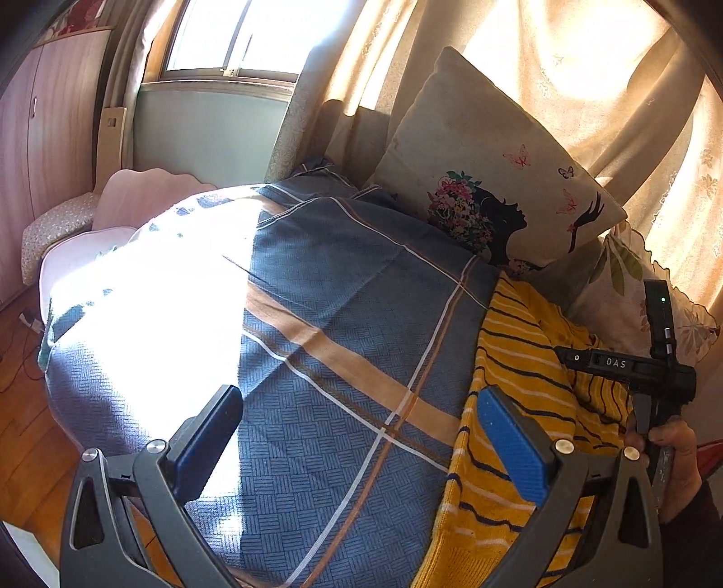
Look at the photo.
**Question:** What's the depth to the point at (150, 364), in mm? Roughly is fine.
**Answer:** 142 millimeters.

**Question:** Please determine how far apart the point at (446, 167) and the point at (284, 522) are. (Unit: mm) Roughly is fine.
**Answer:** 437 millimeters.

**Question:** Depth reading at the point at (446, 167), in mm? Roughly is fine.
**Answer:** 361 millimeters.

